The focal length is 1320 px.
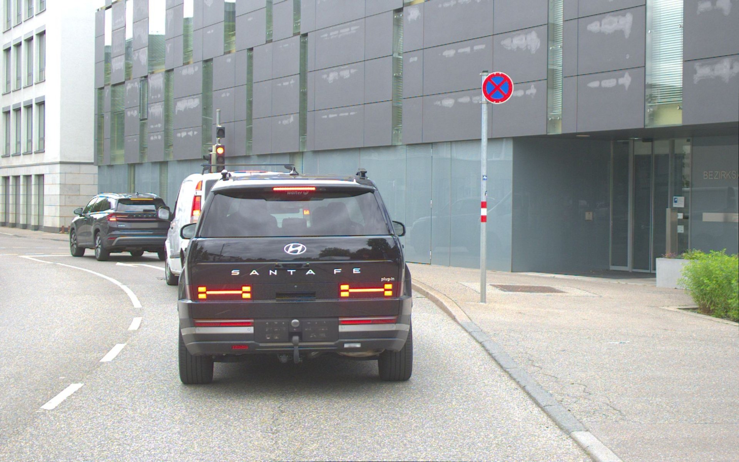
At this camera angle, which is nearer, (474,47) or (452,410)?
(452,410)

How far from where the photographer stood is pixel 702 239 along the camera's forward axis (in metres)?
26.2

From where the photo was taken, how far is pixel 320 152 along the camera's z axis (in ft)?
119

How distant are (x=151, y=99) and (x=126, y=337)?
36249 mm

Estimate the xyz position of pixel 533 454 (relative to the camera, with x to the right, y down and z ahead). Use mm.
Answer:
(1011, 1372, 8001)

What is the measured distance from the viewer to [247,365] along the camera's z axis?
10546mm

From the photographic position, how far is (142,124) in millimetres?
51111

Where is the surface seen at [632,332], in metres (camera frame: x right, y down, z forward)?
(2.97, 1.18, 14.77)

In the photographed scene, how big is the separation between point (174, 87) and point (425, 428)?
130 ft

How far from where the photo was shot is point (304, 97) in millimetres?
36857

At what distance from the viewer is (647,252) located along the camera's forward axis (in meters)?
28.3

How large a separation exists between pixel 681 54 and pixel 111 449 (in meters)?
16.6

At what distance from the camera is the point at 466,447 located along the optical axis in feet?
26.9

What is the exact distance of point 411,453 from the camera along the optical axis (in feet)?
26.3

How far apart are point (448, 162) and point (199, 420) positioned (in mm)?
20977

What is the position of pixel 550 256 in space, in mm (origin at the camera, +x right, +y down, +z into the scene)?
(3813, 617, 27415)

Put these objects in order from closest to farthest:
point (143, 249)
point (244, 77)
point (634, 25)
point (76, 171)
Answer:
1. point (634, 25)
2. point (143, 249)
3. point (244, 77)
4. point (76, 171)

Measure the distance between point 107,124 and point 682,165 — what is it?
40087 mm

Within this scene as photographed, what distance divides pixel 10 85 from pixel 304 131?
41857mm

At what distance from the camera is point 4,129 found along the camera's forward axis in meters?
76.0

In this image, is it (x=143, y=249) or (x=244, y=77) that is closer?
(x=143, y=249)

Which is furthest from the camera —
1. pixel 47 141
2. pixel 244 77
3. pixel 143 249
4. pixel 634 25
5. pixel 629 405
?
pixel 47 141

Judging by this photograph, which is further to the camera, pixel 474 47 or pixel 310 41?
pixel 310 41
